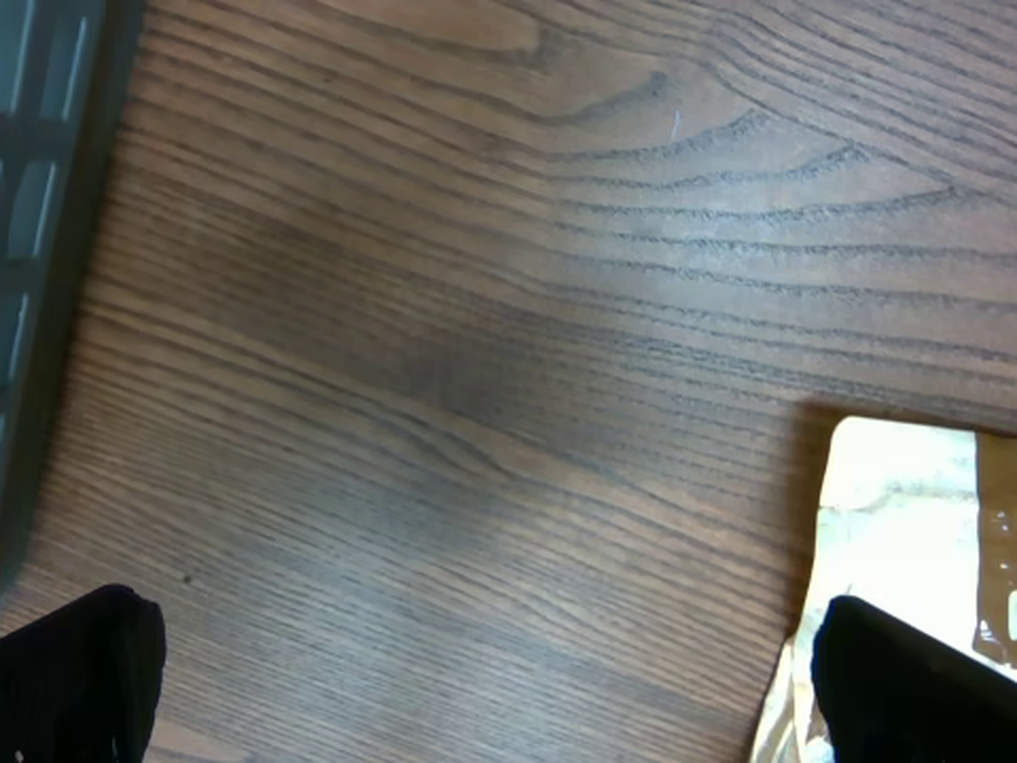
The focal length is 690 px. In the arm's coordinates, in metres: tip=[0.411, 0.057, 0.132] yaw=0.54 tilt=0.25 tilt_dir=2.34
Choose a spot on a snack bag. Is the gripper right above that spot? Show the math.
Snack bag: pixel (990, 530)
Spot straight below the gripper: (504, 395)
Error right in the picture ~ 0.156 m
Error up in the picture ~ -0.037 m
Picture right, in the arm's axes = (cos(yaw), sin(yaw)) = (cos(0.54), sin(0.54)) = (0.858, 0.514)
Picture up, in the arm's axes = (-sin(yaw), cos(yaw)) = (-0.514, 0.858)
Move = error right * picture right + error up * picture up = 0.156 * (0.858, 0.514) + (-0.037) * (-0.514, 0.858) = (0.153, 0.048) m
Goal = tip + move = (0.411, 0.057) + (0.153, 0.048) = (0.564, 0.105) m
Length of the move = sqrt(0.153**2 + 0.048**2) = 0.160 m
Lined up (within 0.02 m)? 0.160 >= 0.02, so no
